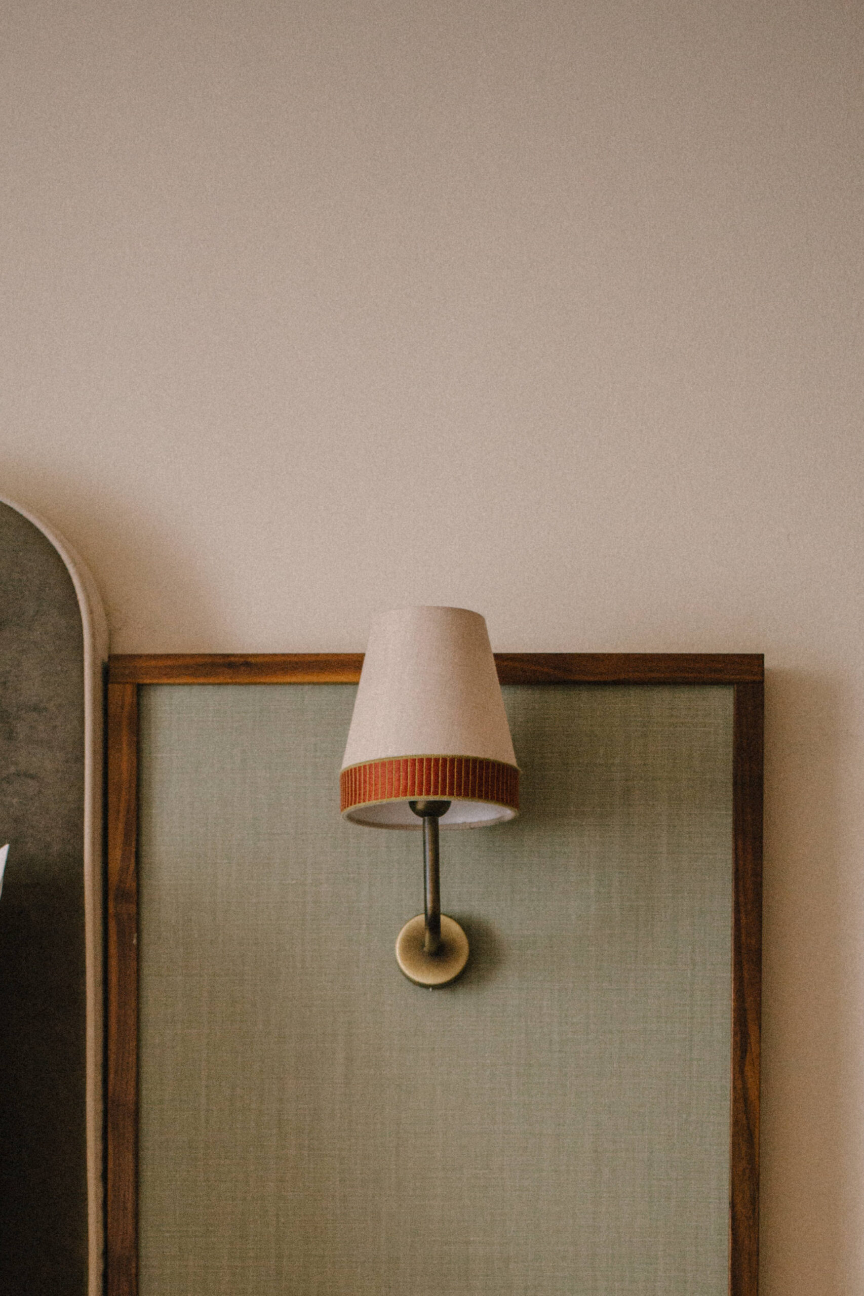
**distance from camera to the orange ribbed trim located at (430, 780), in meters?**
1.03 meters

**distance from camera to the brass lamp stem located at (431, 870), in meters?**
1.13 meters

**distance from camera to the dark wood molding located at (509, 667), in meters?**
1.20 meters

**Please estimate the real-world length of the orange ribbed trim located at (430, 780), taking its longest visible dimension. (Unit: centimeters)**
14 centimeters

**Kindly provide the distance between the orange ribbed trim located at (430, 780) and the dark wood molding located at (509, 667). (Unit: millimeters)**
198 millimeters

